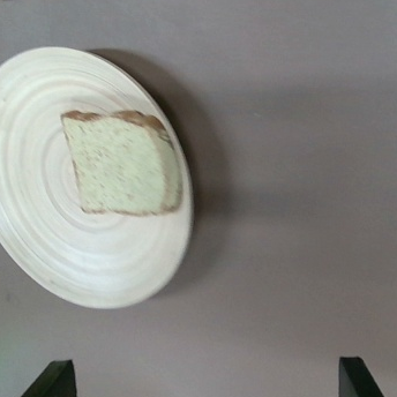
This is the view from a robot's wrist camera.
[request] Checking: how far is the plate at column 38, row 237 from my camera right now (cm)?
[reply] about 58.2 cm
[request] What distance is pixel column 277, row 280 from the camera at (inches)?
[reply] about 19.0 in
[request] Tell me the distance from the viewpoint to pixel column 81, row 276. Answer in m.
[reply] about 0.569 m
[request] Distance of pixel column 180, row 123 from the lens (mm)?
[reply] about 478 mm
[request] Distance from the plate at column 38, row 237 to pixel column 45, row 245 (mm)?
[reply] about 13 mm
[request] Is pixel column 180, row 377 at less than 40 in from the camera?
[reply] yes
